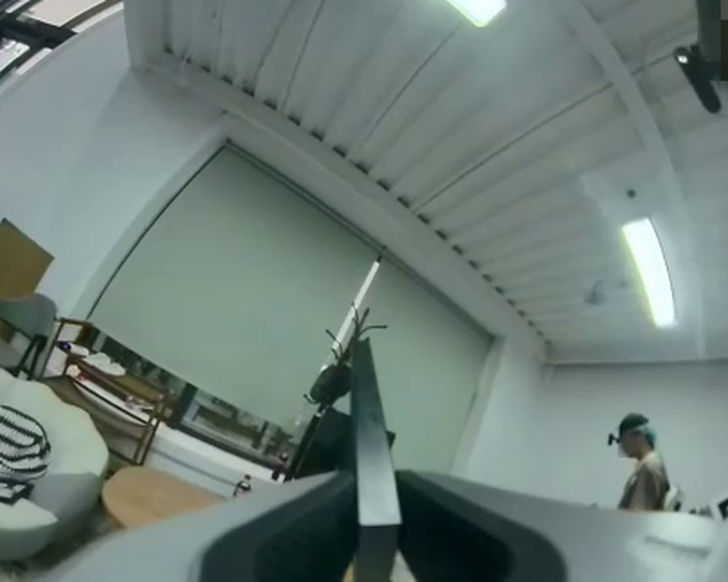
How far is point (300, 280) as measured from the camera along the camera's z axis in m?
2.183

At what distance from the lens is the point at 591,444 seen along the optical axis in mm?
2178

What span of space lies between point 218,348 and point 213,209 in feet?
3.561

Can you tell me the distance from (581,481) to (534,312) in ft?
6.606

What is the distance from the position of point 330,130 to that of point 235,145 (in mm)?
847

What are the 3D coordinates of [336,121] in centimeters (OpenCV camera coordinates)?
(-21.7, -134.8, 203.3)

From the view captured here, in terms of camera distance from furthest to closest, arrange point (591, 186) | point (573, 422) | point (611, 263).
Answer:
1. point (573, 422)
2. point (611, 263)
3. point (591, 186)

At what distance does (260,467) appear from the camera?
1.703 meters

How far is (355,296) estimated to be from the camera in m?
2.383

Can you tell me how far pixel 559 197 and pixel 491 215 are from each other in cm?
56.9

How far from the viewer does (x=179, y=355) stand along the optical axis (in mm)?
1638

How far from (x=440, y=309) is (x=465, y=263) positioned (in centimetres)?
53.3

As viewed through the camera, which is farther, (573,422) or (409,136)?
(573,422)

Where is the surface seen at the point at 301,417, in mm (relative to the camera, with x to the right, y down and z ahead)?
(-488, 968, 1919)

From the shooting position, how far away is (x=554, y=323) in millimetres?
2859

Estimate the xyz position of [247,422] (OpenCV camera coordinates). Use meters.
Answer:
(-0.912, 0.996, 1.841)

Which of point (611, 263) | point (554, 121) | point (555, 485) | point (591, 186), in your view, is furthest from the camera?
point (555, 485)

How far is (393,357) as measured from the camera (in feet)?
7.889

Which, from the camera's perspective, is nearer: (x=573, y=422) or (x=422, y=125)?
(x=422, y=125)

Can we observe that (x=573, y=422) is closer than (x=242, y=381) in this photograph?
No

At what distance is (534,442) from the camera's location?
2710 millimetres

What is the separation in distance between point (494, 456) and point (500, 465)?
0.181 m

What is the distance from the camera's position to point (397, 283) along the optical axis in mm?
2623
